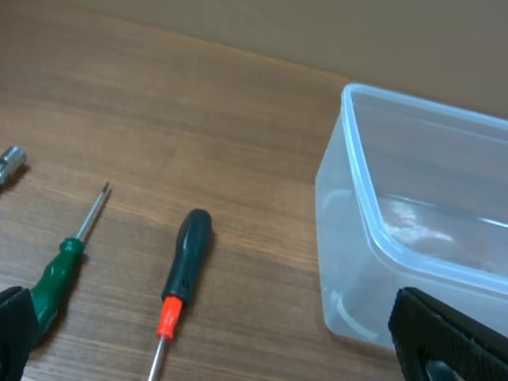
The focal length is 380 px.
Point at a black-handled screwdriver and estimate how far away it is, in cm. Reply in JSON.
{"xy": [196, 230], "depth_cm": 27.0}
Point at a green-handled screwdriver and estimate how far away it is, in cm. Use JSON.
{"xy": [54, 286], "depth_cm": 22.3}
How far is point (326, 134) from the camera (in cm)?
43.3
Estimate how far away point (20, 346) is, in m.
0.09
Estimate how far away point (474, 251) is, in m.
0.33
